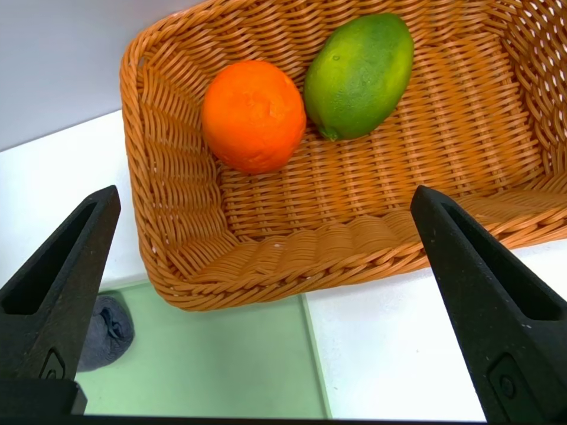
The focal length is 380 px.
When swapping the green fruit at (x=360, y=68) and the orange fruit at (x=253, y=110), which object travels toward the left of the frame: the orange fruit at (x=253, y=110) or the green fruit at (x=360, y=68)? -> the green fruit
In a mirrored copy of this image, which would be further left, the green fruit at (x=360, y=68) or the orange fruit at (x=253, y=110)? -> the green fruit
